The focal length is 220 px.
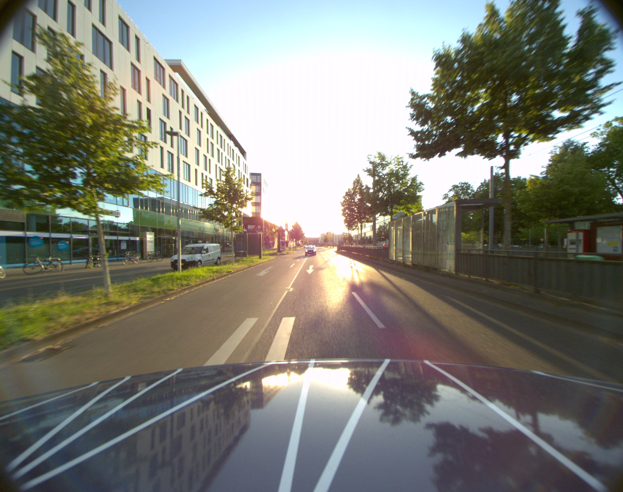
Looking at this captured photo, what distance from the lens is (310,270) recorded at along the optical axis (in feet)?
46.6

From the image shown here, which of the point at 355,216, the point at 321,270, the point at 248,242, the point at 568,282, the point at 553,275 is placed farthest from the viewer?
the point at 355,216

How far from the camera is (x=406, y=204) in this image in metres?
14.9

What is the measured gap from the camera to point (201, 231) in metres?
37.5

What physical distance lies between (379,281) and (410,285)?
1.36 meters

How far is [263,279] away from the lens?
37.2ft

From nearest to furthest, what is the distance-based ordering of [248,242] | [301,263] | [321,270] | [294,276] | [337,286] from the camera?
[337,286] < [294,276] < [321,270] < [301,263] < [248,242]

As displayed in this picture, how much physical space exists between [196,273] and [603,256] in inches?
915

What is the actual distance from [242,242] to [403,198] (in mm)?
14916

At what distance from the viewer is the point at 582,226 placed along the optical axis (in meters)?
14.3

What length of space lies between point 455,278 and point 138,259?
2366 cm

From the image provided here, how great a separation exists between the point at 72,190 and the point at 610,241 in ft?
81.3

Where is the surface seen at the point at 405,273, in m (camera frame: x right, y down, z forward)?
(4.62, 1.35, 10.78)

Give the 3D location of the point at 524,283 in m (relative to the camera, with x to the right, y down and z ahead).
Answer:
(5.10, 0.90, 5.22)

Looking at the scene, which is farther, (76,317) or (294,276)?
(294,276)

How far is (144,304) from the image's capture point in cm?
637

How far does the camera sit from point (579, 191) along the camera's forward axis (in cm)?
1424

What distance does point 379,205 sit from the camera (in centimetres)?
1668

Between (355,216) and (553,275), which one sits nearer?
(553,275)

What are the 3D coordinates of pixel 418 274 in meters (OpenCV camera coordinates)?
(5.04, 1.33, 10.29)

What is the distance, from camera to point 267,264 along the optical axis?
1985 cm

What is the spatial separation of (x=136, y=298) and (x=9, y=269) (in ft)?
50.2

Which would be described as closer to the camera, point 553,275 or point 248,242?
point 553,275
